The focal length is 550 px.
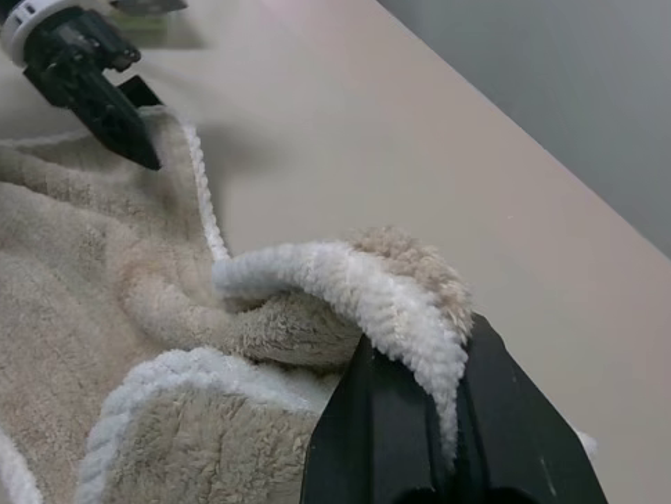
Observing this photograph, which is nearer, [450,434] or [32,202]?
[450,434]

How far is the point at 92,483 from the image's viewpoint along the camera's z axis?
0.311 ft

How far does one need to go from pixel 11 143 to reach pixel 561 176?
1.753 ft

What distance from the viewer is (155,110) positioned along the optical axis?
0.39m

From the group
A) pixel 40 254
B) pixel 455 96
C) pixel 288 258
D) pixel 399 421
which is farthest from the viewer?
pixel 455 96

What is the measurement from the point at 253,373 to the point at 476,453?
0.05 meters

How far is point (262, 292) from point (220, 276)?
0.61 inches

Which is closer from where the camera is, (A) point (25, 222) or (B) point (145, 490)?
(B) point (145, 490)

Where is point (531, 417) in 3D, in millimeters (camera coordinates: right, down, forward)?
(23, 20, 64)

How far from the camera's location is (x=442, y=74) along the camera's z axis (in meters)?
0.71

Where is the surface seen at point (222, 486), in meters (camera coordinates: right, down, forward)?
(-0.019, 0.038, 0.090)

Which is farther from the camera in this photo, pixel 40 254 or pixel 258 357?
pixel 40 254

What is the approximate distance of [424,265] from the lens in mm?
79

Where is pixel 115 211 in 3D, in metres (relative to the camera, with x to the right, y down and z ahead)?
(-0.136, -0.025, 0.343)

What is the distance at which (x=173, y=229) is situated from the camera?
351 millimetres

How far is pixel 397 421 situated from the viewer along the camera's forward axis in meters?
0.06

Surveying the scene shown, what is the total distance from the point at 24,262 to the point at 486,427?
0.30m

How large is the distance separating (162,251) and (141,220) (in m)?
0.03

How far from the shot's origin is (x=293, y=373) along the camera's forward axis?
3.83 inches

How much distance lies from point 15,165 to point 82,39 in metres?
0.09

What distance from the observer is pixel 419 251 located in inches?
3.19

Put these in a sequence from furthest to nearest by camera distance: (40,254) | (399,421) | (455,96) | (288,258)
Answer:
(455,96) > (40,254) > (288,258) > (399,421)

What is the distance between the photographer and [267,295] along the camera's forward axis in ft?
0.33
